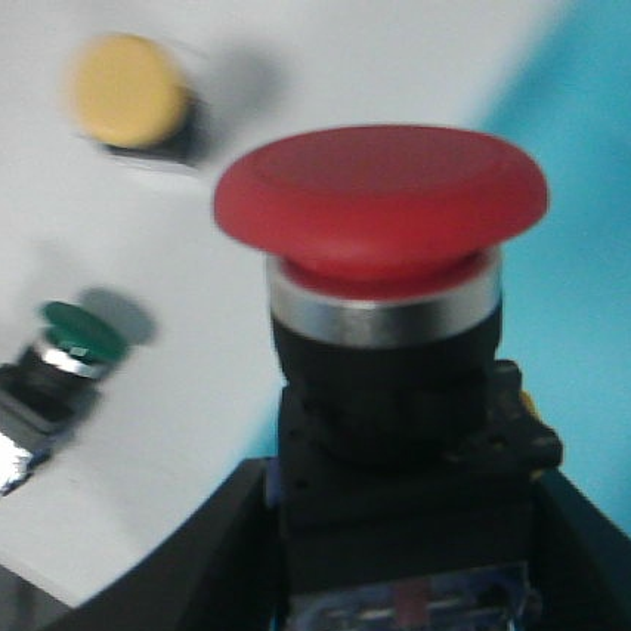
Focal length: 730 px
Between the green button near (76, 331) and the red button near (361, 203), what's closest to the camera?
red button
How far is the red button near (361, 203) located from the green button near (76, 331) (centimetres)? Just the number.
24.2
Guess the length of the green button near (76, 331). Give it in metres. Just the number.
0.035
